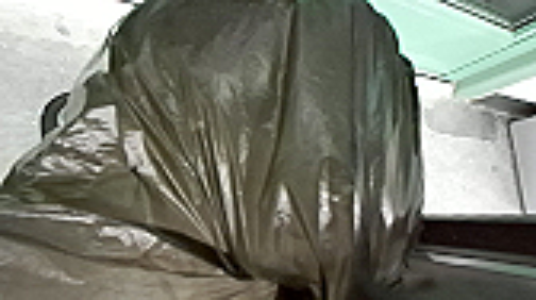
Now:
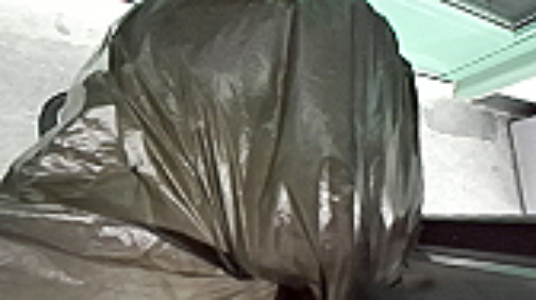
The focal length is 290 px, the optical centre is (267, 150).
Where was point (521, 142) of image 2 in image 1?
[521, 142]
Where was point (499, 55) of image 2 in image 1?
[499, 55]
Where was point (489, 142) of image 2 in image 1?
[489, 142]
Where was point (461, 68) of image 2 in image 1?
[460, 68]
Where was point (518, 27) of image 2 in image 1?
[518, 27]
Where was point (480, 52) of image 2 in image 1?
[479, 52]
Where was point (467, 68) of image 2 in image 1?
[467, 68]
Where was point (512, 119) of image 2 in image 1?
[511, 119]
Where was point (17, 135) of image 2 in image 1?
[18, 135]
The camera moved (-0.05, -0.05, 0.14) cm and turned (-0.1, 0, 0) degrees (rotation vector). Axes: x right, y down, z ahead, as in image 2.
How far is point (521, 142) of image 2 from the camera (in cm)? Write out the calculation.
Match in image 1: (521, 142)
Lens distortion: small
Corrected for the turn = (521, 142) rotated by (0.1, 0, 0) degrees = (521, 141)
Parallax in y = 141 - 142 = -1 px, too small to triangulate
Estimated depth ≈ 131.8 cm
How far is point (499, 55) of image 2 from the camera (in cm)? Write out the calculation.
Match in image 1: (499, 55)
Lens distortion: small
Corrected for the turn = (499, 55) rotated by (0.1, 0, 0) degrees = (499, 54)
Parallax in y = 54 - 55 = -1 px, too small to triangulate
Estimated depth ≈ 100.0 cm
